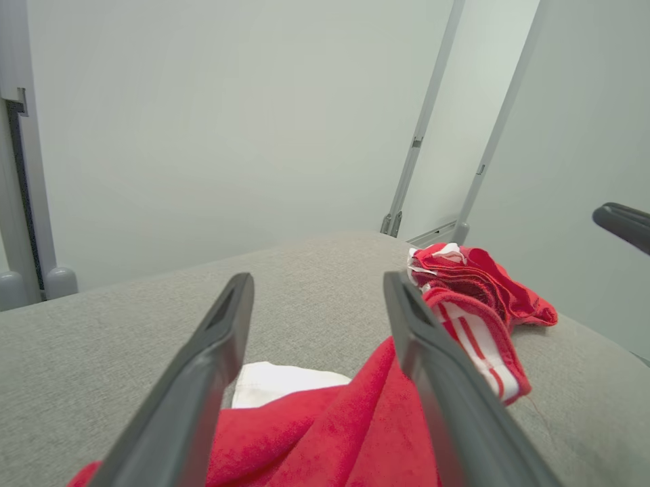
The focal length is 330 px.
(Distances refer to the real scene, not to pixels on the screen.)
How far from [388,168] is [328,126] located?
1.088 feet

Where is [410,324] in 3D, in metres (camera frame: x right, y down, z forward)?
(0.021, 0.020, 0.083)

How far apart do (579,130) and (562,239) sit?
1.000 ft

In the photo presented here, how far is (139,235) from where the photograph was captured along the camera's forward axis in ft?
1.983

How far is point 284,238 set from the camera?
87.5cm

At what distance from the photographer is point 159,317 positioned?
287 mm

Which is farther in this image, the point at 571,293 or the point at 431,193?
the point at 431,193

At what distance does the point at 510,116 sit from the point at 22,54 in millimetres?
1146

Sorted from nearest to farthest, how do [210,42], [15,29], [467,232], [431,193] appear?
1. [15,29]
2. [210,42]
3. [467,232]
4. [431,193]

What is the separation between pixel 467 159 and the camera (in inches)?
55.91

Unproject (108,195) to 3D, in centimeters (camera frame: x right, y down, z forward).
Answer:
(-35.2, -7.8, 54.1)

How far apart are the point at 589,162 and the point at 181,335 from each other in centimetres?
108.6

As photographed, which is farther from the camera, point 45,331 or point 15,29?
point 15,29

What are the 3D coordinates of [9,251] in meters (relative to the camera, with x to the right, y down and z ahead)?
(-0.474, 0.012, 0.485)

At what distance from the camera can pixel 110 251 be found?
1.905 ft

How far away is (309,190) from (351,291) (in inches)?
20.18

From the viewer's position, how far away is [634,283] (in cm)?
82.2

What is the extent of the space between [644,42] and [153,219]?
1176mm

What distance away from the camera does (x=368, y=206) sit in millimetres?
1094

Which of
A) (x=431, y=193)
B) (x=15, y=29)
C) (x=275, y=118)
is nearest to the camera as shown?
(x=15, y=29)

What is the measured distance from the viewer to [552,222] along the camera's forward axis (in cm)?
98.2

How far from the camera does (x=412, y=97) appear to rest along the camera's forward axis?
3.291 feet

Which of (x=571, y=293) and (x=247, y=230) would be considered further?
(x=571, y=293)
